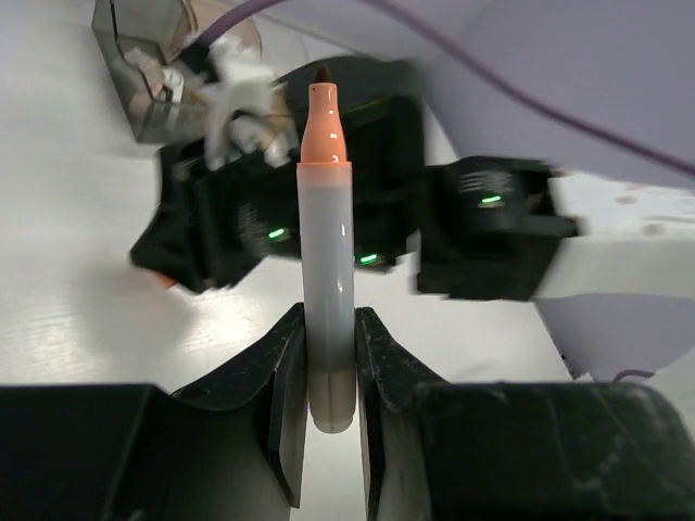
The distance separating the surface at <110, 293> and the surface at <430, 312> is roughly 38.5 cm.
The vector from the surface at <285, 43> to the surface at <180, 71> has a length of 48.2 cm.
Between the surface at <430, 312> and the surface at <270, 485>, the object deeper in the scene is the surface at <430, 312>.
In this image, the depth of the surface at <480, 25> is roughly 87.3 cm.
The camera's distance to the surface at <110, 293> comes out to 33.1 cm.
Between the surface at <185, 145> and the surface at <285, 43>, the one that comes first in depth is the surface at <185, 145>.
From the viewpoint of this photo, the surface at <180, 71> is 24.3 cm away.
